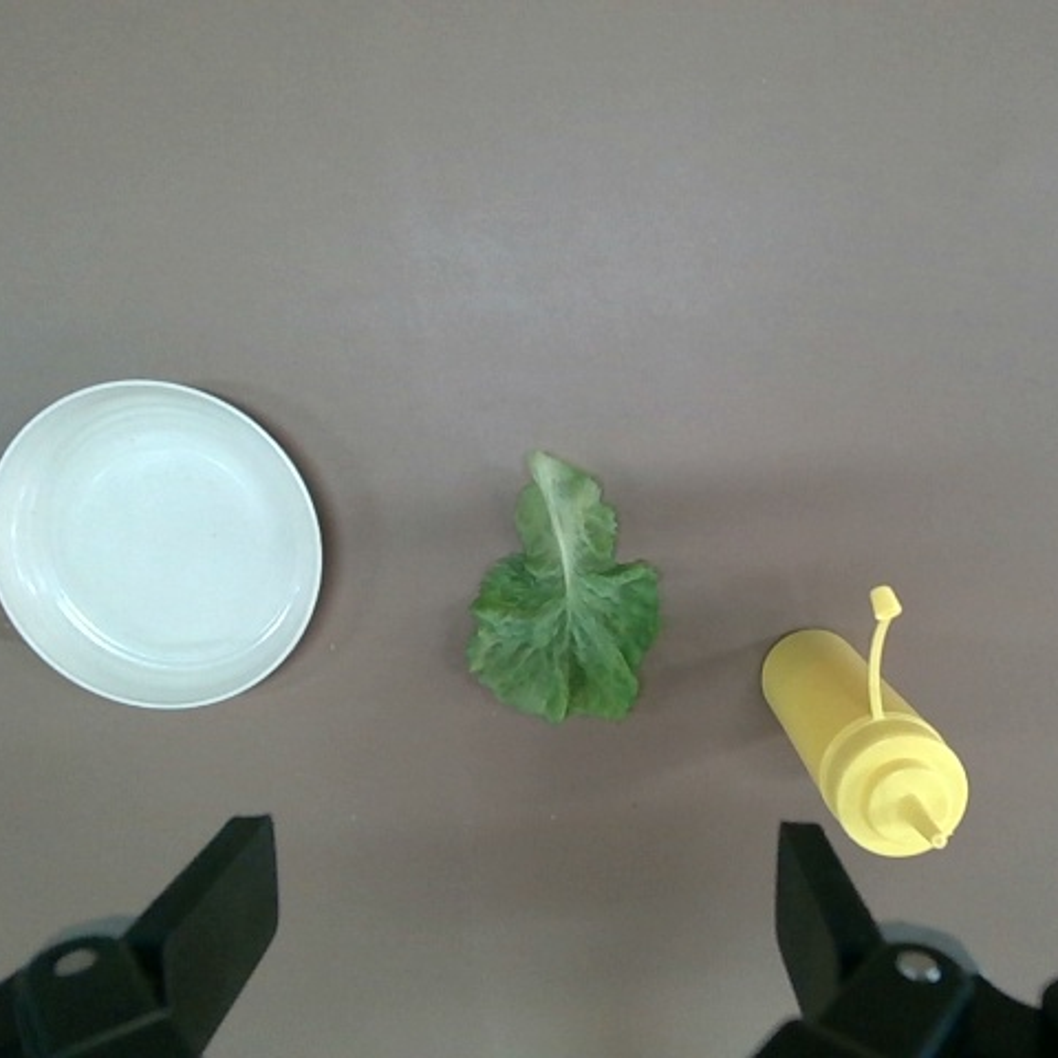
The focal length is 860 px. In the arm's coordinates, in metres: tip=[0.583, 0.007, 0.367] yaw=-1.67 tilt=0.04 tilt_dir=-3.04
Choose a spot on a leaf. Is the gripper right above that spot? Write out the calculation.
Leaf: at (565, 616)
Where the gripper would land: (563, 543)
Offset right in the picture ≈ 0.000 m
Offset up in the picture ≈ -0.045 m
Picture right, in the arm's axes = (cos(yaw), sin(yaw)) = (cos(-1.67), sin(-1.67)) = (-0.099, -0.995)
Picture up, in the arm's axes = (-sin(yaw), cos(yaw)) = (0.995, -0.099)
Move = offset right · picture right + offset up · picture up = 0.000 · (-0.099, -0.995) + (-0.045) · (0.995, -0.099) = (-0.045, 0.004) m
New position = tip + move = (0.583, 0.007) + (-0.045, 0.004) = (0.538, 0.011) m
Distance to move = √((-0.045)² + 0.004²) = 0.045 m
Lined up (within 0.02 m)? 0.045 ≥ 0.02, so no
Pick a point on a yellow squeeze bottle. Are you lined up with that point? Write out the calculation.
Yellow squeeze bottle: at (891, 781)
Where the gripper would land: (563, 543)
Offset right in the picture ≈ 0.147 m
Offset up in the picture ≈ -0.085 m
Picture right, in the arm's axes = (cos(yaw), sin(yaw)) = (cos(-1.67), sin(-1.67)) = (-0.099, -0.995)
Picture up, in the arm's axes = (-sin(yaw), cos(yaw)) = (0.995, -0.099)
Move = offset right · picture right + offset up · picture up = 0.147 · (-0.099, -0.995) + (-0.085) · (0.995, -0.099) = (-0.099, -0.138) m
New position = tip + move = (0.583, 0.007) + (-0.099, -0.138) = (0.484, -0.131) m
Distance to move = √((-0.099)² + (-0.138)²) = 0.170 m
Lined up (within 0.02 m)? 0.170 ≥ 0.02, so no
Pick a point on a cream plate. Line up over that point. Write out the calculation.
Cream plate: at (153, 541)
Where the gripper would land: (563, 543)
Offset right in the picture ≈ -0.252 m
Offset up in the picture ≈ 0.002 m
Picture right, in the arm's axes = (cos(yaw), sin(yaw)) = (cos(-1.67), sin(-1.67)) = (-0.099, -0.995)
Picture up, in the arm's axes = (-sin(yaw), cos(yaw)) = (0.995, -0.099)
Move = offset right · picture right + offset up · picture up = -0.252 · (-0.099, -0.995) + 0.002 · (0.995, -0.099) = (0.027, 0.251) m
New position = tip + move = (0.583, 0.007) + (0.027, 0.251) = (0.610, 0.258) m
Distance to move = √(0.027² + 0.251²) = 0.252 m
Already lined up (within 0.02 m)? 0.252 ≥ 0.02, so no
